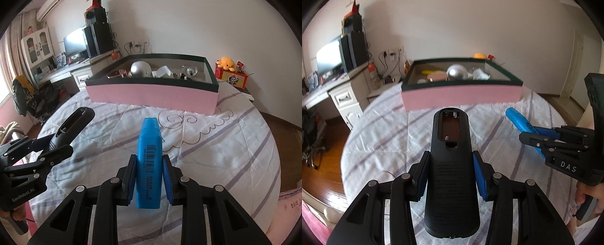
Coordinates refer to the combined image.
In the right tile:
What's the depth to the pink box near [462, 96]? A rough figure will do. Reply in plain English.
From the lens, the pink box near [462, 96] is about 23 cm away.
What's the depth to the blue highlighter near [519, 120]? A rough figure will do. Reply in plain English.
From the lens, the blue highlighter near [519, 120] is about 16 cm away.
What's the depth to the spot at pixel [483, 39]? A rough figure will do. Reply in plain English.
From the lens, the spot at pixel [483, 39] is about 105 cm away.
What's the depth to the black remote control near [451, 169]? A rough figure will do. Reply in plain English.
From the lens, the black remote control near [451, 169] is about 9 cm away.
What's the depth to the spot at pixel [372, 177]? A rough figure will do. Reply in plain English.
From the lens, the spot at pixel [372, 177] is about 12 cm away.
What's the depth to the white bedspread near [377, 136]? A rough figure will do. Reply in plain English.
From the lens, the white bedspread near [377, 136] is about 18 cm away.
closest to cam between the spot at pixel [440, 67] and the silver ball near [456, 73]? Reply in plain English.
Of the silver ball near [456, 73] and the spot at pixel [440, 67], the one nearer the lens is the silver ball near [456, 73].
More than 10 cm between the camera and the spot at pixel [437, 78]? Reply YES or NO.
YES.
